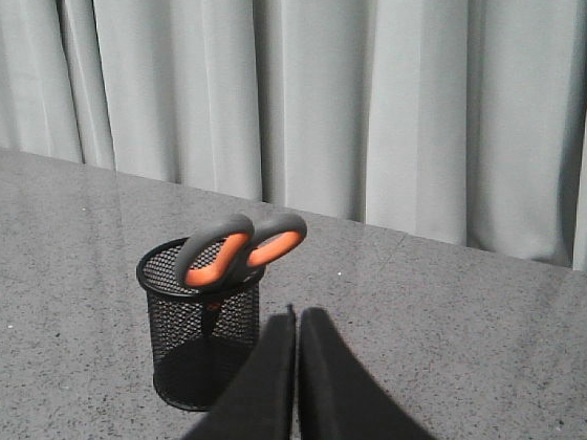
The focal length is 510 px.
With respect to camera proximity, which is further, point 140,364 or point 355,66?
point 355,66

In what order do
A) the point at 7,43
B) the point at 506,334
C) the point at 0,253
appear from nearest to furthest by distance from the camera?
the point at 506,334 < the point at 0,253 < the point at 7,43

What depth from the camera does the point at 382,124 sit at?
623mm

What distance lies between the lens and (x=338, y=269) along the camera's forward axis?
0.56m

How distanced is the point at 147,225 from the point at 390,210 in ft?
1.02

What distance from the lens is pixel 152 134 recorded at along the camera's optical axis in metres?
0.79

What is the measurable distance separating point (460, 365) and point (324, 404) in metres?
0.38

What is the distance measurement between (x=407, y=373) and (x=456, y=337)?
0.07m

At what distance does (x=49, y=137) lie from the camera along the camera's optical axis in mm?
868

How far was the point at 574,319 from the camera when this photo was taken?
1.585 feet

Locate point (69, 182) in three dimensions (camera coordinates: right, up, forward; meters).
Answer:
(-0.338, 0.056, 0.784)

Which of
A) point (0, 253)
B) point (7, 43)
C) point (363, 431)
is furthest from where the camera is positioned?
point (7, 43)

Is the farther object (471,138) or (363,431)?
(471,138)

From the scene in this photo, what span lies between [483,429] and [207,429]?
34.1cm

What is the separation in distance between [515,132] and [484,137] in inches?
1.36

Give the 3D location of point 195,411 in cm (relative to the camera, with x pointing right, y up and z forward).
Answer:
(-6.9, -13.4, 36.6)

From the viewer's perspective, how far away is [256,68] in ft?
2.26

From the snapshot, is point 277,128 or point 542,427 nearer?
point 542,427

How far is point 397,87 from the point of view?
59.4cm

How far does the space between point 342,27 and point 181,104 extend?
28.2 centimetres

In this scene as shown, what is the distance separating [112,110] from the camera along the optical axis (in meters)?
0.80

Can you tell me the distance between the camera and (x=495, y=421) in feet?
1.20

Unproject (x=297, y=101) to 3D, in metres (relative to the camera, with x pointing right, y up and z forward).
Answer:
(0.005, 0.152, 0.653)
